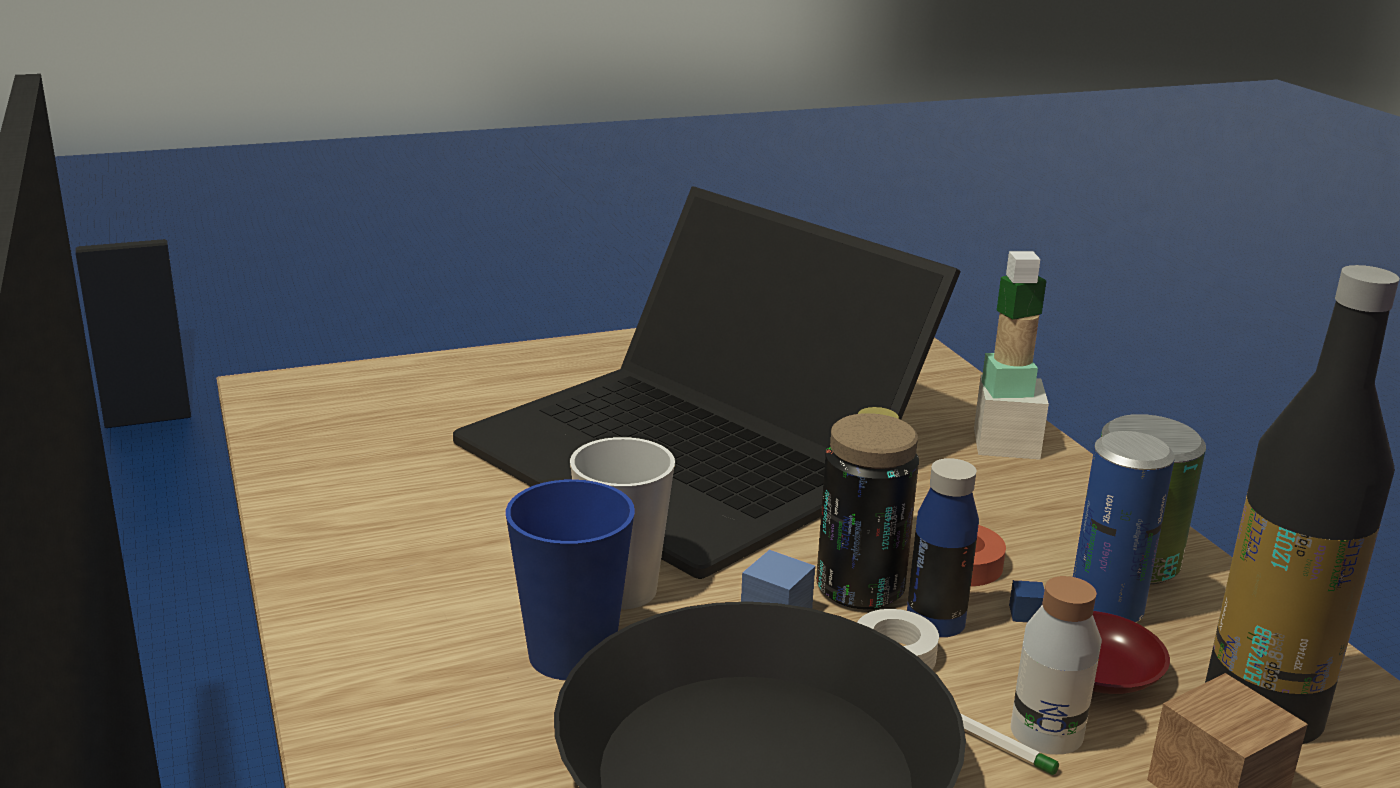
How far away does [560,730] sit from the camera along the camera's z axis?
801 mm

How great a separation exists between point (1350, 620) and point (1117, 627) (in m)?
0.161

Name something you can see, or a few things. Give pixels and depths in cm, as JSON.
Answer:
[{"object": "block", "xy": [1021, 298], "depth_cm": 117.8}]

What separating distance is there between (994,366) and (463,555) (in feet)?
1.578

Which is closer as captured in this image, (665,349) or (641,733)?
(641,733)

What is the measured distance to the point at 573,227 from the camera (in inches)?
166.91

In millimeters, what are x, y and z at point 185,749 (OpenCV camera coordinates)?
(-745, 515, 2018)

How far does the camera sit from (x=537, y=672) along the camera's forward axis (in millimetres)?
923

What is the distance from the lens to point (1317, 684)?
2.820ft

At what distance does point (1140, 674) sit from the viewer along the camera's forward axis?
3.062ft

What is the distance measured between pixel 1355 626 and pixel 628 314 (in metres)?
1.884

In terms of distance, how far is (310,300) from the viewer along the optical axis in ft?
11.907

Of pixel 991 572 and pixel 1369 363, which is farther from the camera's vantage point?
pixel 991 572

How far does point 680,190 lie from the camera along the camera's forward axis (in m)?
4.625

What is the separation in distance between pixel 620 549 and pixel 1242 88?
6.193 metres

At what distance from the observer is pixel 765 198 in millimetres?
4572

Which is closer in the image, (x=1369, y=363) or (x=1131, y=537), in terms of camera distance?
(x=1369, y=363)

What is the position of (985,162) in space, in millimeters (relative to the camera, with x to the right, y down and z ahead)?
(1036, -840, 5058)
